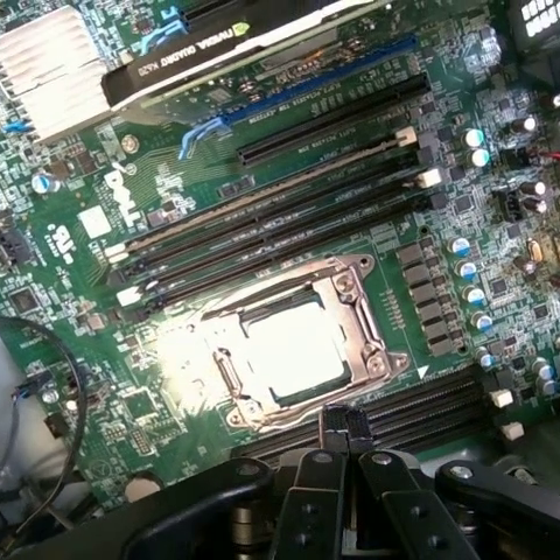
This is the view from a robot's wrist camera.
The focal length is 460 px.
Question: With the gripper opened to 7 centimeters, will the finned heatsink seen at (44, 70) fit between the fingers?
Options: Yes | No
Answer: Yes

